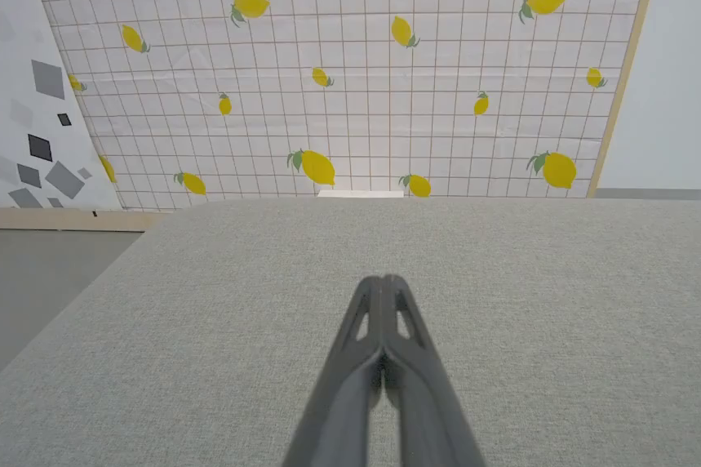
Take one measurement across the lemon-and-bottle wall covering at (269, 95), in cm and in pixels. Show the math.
Actual size ≈ 123.6 cm
Opposite edges: (77, 95), (614, 95)
Size in the image = 614 - 77 = 537 px
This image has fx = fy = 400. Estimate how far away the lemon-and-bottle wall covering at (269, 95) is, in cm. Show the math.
Depth = focal length * actual size / size in the image = 400 * 123.6 / 537 = 92.1 cm
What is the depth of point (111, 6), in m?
0.823
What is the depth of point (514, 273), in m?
0.337
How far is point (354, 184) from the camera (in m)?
1.020
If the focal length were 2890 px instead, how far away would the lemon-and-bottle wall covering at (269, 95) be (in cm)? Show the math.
Depth = focal length * actual size / size in the image = 2890 * 123.6 / 537 = 665.2 cm
